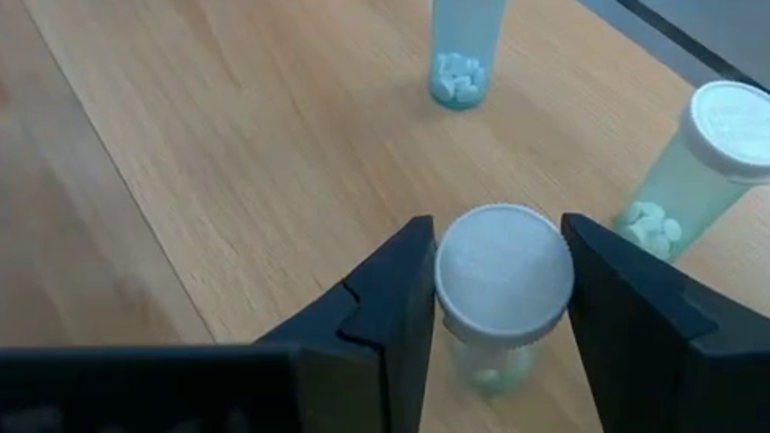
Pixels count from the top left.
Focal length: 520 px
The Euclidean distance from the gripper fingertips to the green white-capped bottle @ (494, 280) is 18 millimetres.
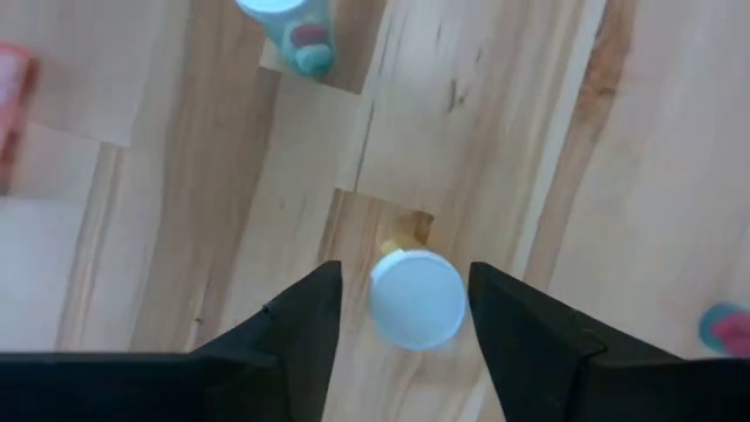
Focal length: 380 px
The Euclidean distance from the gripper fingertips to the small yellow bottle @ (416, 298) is 8 millimetres.
